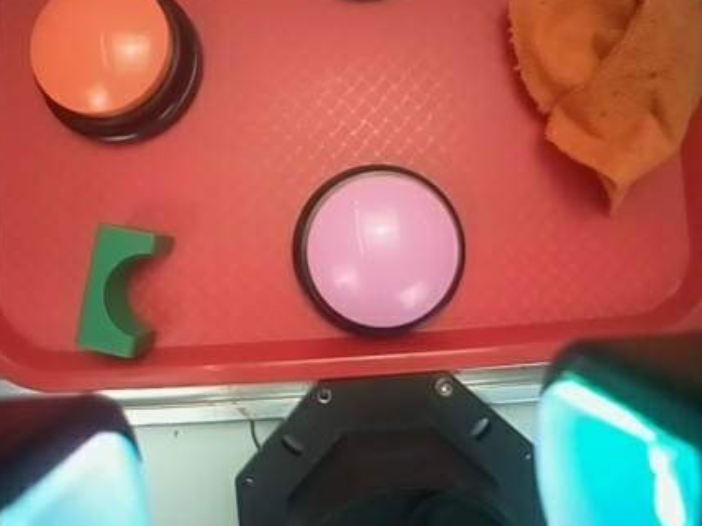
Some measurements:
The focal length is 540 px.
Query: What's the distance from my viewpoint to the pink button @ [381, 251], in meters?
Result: 0.254
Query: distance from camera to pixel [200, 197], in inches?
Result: 11.2
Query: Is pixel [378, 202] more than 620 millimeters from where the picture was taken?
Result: No.
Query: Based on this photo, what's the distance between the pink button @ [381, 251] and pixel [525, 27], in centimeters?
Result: 13.5
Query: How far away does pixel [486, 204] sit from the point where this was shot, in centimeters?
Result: 28.9
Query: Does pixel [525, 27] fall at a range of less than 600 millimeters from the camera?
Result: Yes.
